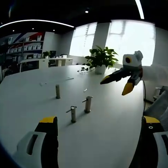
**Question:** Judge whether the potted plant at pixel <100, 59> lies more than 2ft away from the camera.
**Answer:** Yes

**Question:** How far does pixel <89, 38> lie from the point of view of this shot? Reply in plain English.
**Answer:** I'd say 10ft.

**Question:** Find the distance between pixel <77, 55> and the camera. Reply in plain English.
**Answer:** I'd say 12ft.

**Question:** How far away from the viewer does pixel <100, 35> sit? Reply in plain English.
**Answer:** 8ft.

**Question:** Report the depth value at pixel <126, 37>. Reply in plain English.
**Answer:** Maybe 6ft.

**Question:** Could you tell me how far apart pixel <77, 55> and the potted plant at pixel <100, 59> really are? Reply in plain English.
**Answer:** Close to 10ft.

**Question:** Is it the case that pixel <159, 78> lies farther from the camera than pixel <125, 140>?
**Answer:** Yes

